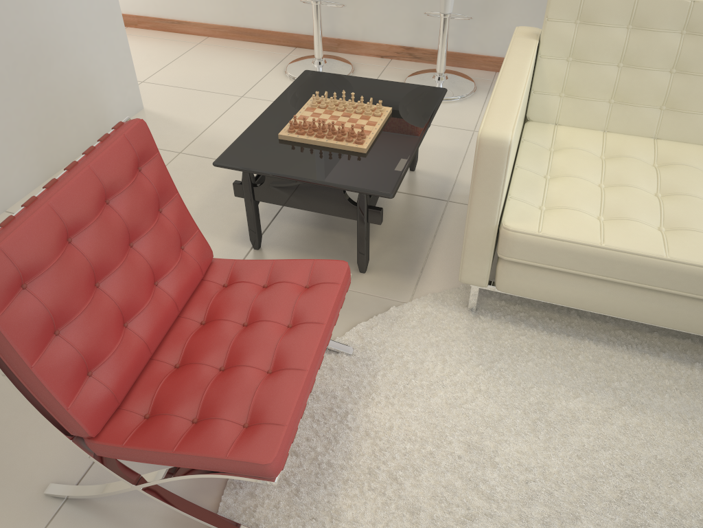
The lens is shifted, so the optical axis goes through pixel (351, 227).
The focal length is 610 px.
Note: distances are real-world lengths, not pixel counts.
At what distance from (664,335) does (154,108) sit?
2.85 metres

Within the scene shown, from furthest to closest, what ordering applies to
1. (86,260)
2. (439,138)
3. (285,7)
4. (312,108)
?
(285,7), (439,138), (312,108), (86,260)

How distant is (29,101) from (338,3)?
1.85 meters

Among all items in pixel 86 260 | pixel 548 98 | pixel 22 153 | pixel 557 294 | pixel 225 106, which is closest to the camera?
pixel 86 260

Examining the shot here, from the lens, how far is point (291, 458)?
5.71 ft

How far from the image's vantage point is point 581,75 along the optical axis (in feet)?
7.57

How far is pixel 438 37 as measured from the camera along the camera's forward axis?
12.9 feet

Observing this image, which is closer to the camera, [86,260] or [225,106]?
[86,260]

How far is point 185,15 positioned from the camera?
4.44m

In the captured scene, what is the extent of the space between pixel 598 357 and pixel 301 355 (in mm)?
1076

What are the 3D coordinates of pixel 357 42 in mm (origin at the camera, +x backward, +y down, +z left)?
(-4119, -1253, -40)

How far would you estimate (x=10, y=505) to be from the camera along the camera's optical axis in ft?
5.39

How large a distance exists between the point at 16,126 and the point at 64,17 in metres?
0.57

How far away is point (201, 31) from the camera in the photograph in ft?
14.7

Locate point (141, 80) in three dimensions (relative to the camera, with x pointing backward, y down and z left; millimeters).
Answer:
(-3863, -939, 1338)

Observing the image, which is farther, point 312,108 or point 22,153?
point 22,153

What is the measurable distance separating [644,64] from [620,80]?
92 mm

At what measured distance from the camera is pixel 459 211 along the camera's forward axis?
107 inches

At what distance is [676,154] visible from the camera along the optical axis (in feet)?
7.26

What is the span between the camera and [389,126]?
2.46 m

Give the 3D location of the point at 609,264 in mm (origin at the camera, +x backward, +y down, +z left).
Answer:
(-1832, 109, -777)

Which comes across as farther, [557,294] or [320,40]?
[320,40]

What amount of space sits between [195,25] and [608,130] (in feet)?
10.5
